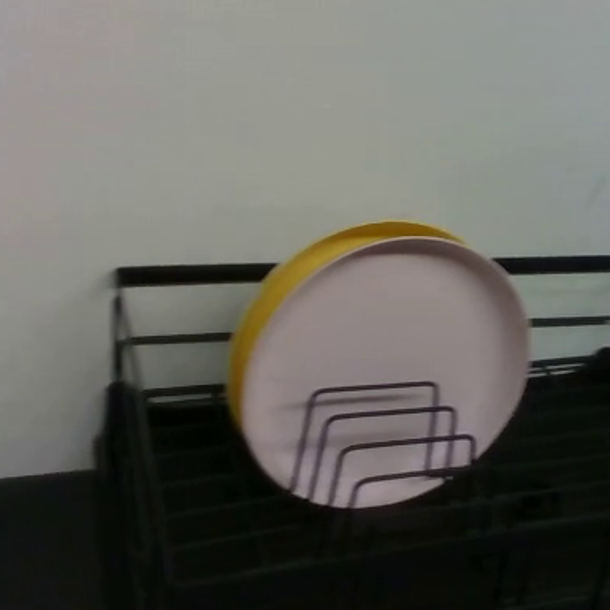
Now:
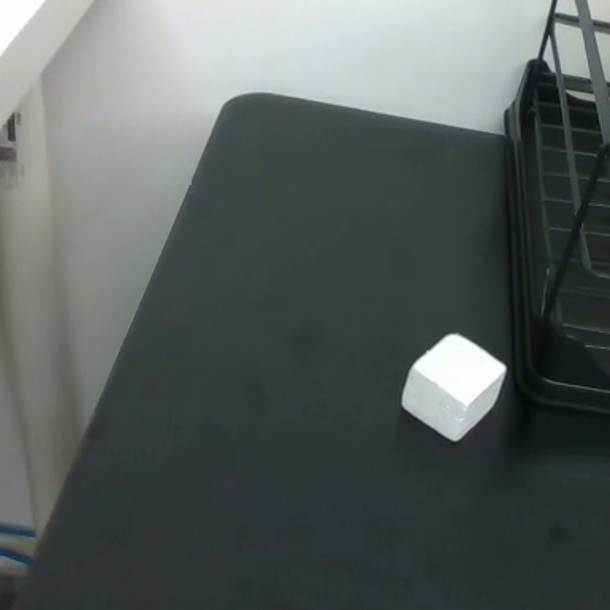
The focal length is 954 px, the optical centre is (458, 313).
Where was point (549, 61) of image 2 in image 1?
[128, 380]
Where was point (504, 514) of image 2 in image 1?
out of view
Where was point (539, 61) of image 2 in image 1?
[118, 383]
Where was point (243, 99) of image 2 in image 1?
out of view
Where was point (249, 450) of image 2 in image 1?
out of view
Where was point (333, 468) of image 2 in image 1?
out of view
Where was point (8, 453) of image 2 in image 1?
out of view
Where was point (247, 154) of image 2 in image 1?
out of view
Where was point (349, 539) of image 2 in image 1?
out of view
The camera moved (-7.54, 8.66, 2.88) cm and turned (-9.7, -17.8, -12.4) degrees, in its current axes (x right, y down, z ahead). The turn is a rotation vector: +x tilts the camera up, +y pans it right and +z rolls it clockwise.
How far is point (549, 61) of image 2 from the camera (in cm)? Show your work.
Match in image 1: (128, 380)
Lens distortion: small
Corrected for the turn = (128, 380) rotated by (9.7, 17.8, 12.4) degrees = (445, 181)
Disparity in y = 181 - 61 = 120 px
Pixels from centre = 181 - 313 = -132 px
Depth = (focal length · move down - pixels from centre · move ahead) / disparity = (954 · 8.66 - (-132) · 2.88) / 120 = (8261.64 - (-380.16)) / 120 = 8641.8 / 120 = 72.0 cm
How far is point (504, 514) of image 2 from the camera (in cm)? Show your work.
Match in image 1: out of view, so can't triangulate
Depth by eye ≈ 43.4 cm
